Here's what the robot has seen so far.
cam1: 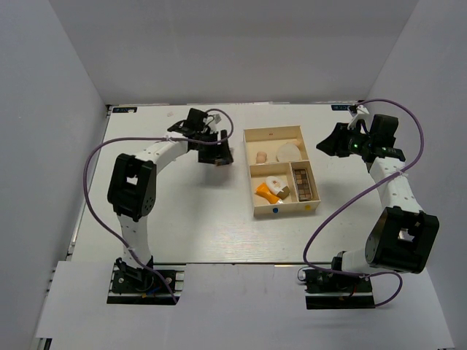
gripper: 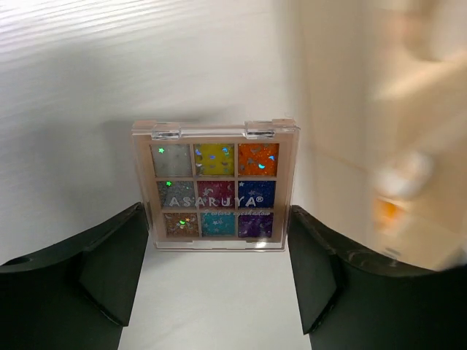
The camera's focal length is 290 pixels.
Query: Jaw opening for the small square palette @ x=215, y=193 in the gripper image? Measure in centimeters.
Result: To grasp the small square palette @ x=215, y=193 in the gripper image, the gripper must open about 6.9 cm.
